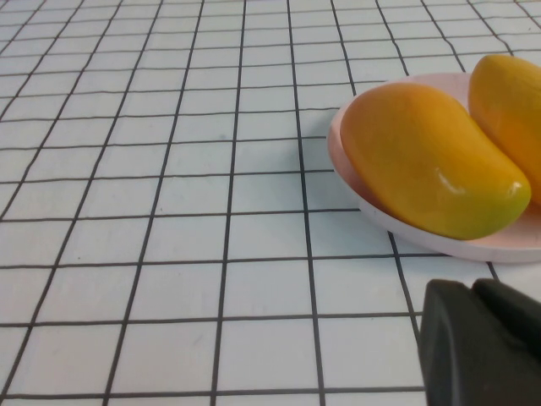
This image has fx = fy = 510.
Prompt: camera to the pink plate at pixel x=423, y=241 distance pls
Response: Close to 27.7 cm.

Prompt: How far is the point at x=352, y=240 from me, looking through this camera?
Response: It's about 29.9 cm away.

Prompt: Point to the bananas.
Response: I can't see the bananas here.

